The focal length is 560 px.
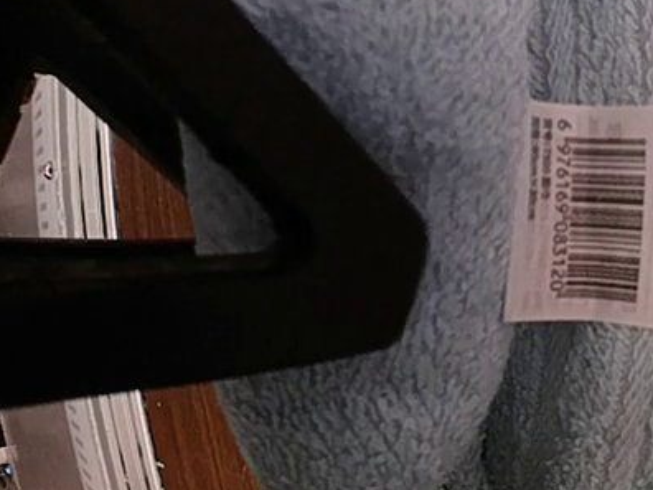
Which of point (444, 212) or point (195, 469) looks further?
point (195, 469)

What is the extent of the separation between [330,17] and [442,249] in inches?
1.19

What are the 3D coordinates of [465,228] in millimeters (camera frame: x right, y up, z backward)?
(17, 2, -67)

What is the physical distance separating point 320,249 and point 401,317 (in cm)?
1.4

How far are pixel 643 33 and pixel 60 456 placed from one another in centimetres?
43.1

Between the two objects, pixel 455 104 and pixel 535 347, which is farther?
pixel 535 347

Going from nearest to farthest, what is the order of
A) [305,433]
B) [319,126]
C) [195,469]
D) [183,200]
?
1. [319,126]
2. [305,433]
3. [183,200]
4. [195,469]

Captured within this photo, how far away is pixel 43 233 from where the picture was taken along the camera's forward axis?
30.7 cm

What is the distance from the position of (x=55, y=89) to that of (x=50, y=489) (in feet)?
1.172

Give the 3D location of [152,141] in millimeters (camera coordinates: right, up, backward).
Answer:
(-31, 18, -95)

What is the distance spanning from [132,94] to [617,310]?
8.8 cm

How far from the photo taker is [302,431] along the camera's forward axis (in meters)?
0.072

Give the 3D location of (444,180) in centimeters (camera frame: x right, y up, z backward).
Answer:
(1.4, 0.7, -6.4)

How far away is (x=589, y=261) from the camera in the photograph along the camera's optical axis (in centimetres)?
8.0

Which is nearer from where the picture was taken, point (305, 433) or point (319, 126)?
point (319, 126)

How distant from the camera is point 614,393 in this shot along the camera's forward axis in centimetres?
8.0

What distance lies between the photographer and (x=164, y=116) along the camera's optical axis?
0.303 ft

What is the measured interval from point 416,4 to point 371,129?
0.051ft

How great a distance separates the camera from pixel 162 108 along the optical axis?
0.302ft

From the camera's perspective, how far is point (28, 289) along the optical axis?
0.040m

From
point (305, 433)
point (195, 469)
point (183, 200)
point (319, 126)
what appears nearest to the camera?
point (319, 126)

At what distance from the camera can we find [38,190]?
1.009 feet

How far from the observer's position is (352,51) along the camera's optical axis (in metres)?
0.060
